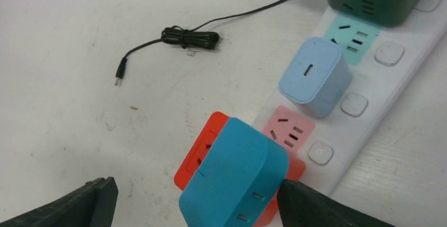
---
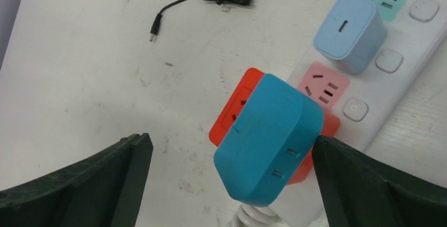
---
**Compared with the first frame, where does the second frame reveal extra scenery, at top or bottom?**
Bottom

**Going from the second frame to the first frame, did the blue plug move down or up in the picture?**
Down

